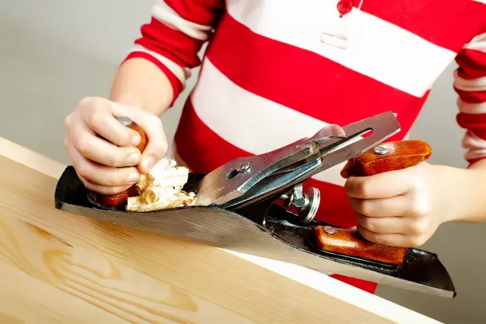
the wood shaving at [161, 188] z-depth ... 23 in.
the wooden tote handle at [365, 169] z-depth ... 23 in.
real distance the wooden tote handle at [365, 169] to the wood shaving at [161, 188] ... 7 in.
